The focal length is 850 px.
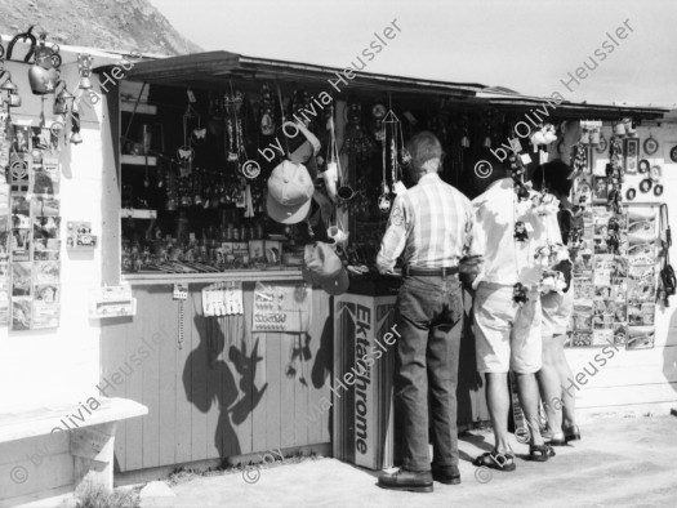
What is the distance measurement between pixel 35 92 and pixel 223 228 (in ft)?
6.14

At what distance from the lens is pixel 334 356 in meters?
6.15

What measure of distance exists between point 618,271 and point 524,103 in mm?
2000

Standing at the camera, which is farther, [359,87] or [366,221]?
[366,221]

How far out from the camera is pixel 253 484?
561cm

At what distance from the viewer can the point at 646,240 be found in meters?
7.72

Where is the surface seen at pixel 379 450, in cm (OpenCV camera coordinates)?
(28, 135, 584)

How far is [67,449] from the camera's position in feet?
17.2

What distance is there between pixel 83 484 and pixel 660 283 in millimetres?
5348

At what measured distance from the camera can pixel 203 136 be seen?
238 inches

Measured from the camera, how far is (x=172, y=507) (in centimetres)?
513

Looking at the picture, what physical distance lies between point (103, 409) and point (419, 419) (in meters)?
1.96

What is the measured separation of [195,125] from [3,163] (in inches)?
60.1

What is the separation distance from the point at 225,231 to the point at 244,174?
44 centimetres

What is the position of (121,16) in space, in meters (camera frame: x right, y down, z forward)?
(-8.57, -9.41, 33.51)

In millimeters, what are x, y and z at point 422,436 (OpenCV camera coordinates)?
(535, 1164, 5440)

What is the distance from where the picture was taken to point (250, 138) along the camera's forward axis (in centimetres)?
629

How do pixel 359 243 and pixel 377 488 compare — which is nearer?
pixel 377 488

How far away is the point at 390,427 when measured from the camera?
19.2 feet

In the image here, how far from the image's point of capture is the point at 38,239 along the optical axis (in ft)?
16.8

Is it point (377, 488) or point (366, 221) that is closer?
point (377, 488)
